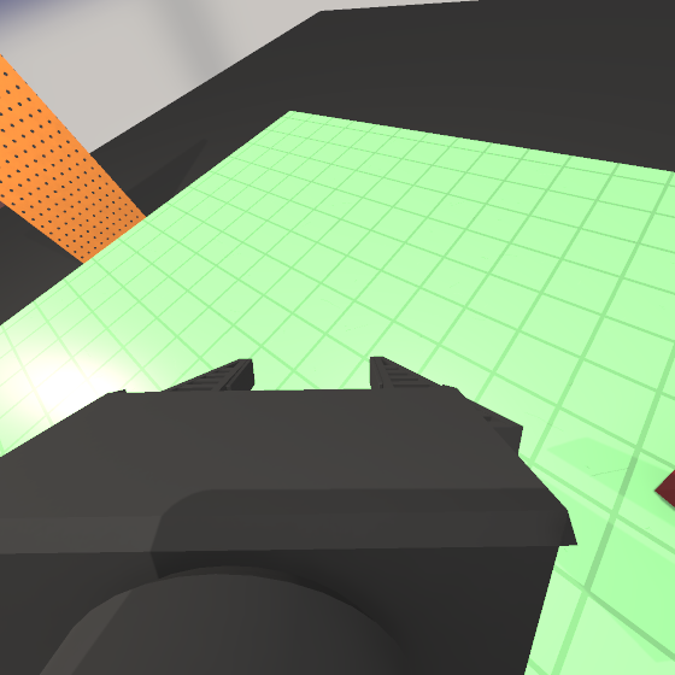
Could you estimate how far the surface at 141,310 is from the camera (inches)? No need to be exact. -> 12
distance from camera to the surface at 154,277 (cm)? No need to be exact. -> 34
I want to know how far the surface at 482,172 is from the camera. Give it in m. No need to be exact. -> 0.32
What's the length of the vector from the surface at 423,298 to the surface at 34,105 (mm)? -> 2270
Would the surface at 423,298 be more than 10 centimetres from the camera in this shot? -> yes
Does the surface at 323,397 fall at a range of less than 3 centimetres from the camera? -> no
